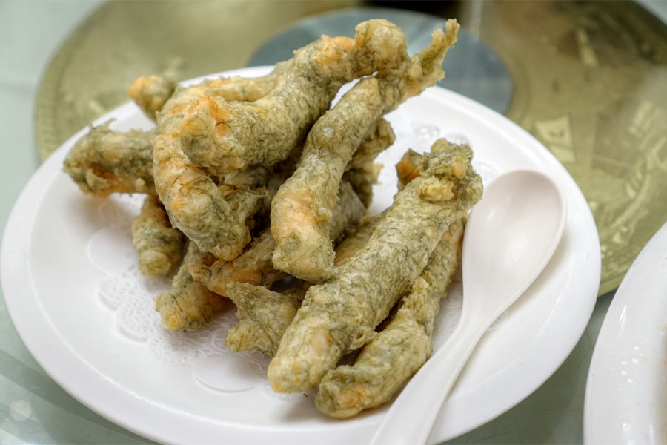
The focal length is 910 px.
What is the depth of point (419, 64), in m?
0.385
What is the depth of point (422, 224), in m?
0.364
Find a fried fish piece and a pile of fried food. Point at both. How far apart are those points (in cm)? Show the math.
Fried fish piece: at (338, 156), depth ≈ 36.8 cm
Pile of fried food: at (296, 212), depth ≈ 34.4 cm
Offset across the image ≈ 2.8 cm
Depth offset = 36.8 - 34.4 = 2.4 cm
Distance = sqrt(offset across the image^2 + depth offset^2) = sqrt(2.8^2 + 2.4^2) = 3.7 cm
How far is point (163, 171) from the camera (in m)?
0.338
